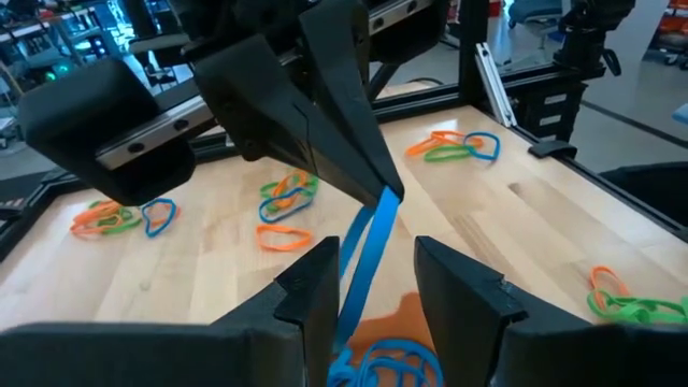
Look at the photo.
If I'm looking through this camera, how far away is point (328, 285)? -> 0.08 meters
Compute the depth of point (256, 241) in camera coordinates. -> 0.40 meters
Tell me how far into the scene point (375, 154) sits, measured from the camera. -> 0.12 meters
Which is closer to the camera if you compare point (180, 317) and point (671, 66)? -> point (180, 317)
